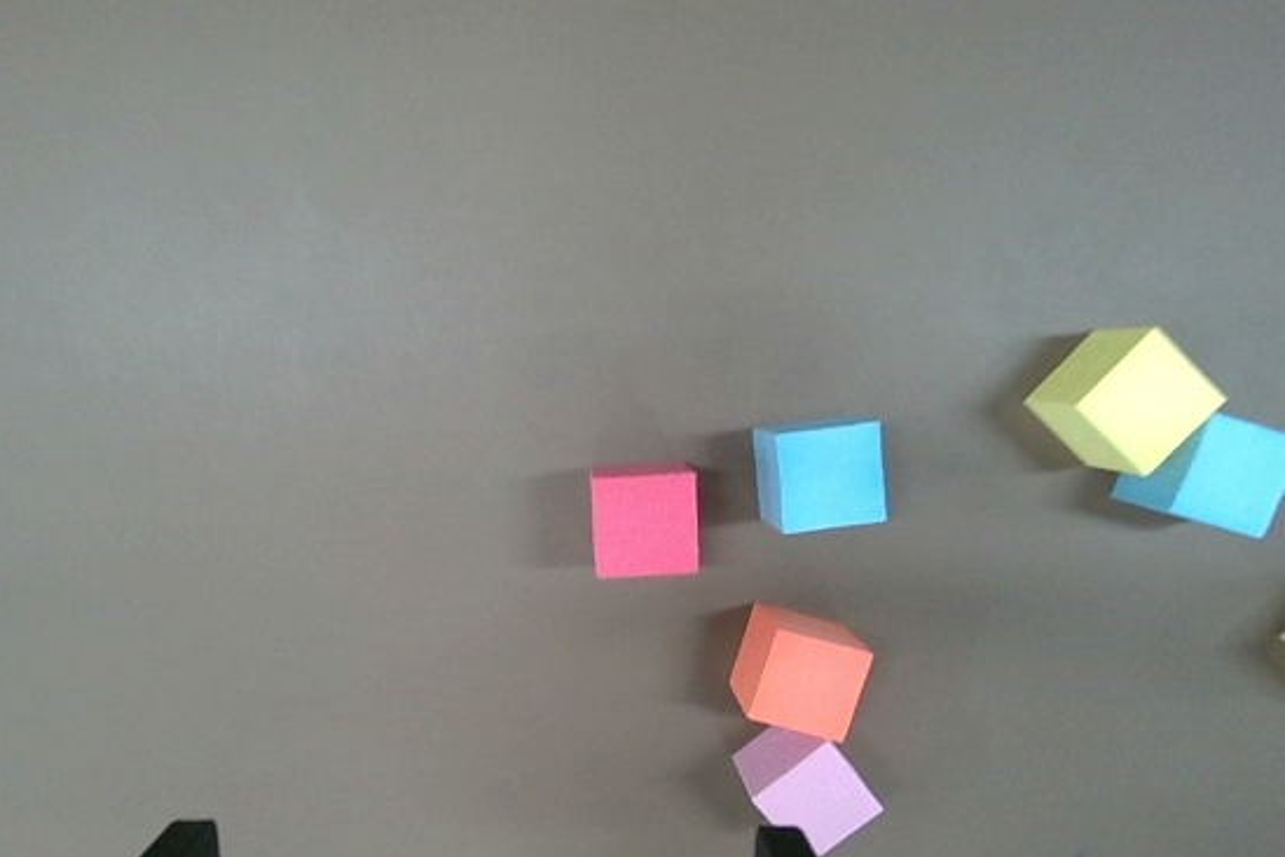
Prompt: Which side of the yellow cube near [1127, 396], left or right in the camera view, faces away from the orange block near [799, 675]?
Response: right

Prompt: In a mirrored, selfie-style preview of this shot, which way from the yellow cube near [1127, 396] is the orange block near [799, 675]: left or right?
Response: right

